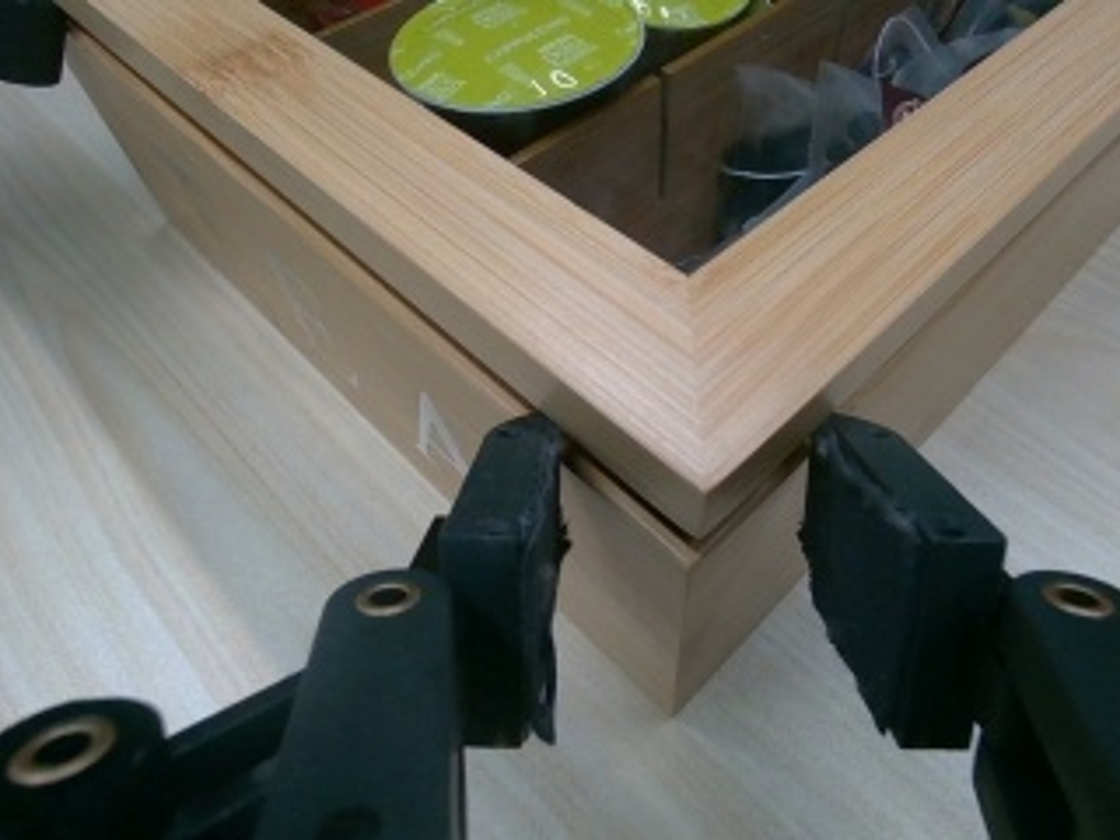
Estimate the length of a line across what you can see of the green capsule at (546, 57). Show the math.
Actual size ≈ 5.0 cm
Opposite edges: (390, 57), (635, 57)
Apparent size = 635 − 390 = 245 px
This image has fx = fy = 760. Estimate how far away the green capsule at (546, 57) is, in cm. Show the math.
Depth = focal length × actual size / apparent size = 760 × 5.0 / 245 = 15.5 cm
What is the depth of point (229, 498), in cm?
18.9
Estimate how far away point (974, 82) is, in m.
0.13
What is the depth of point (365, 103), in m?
0.12
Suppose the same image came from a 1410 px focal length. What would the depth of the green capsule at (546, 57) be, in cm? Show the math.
Depth = focal length × actual size / apparent size = 1410 × 5.0 / 245 = 28.8 cm
